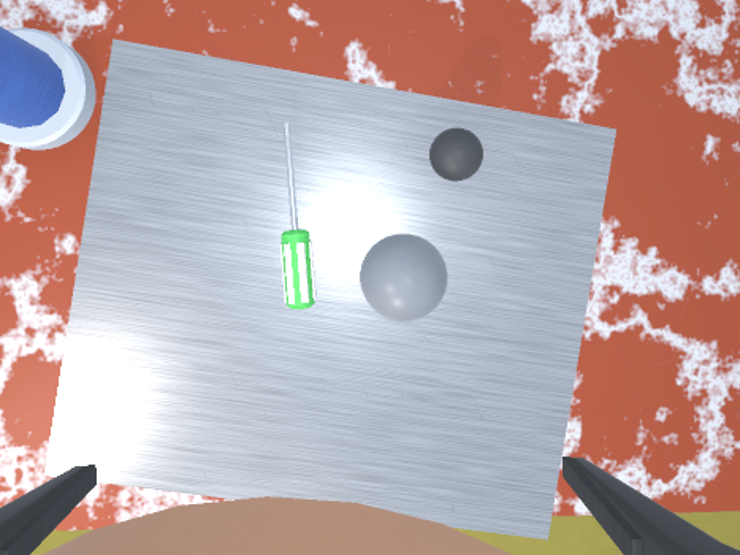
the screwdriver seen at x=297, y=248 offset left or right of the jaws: 39 mm left
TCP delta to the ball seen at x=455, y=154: 81 mm right, then 99 mm up, then 275 mm forward
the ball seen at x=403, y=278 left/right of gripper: right
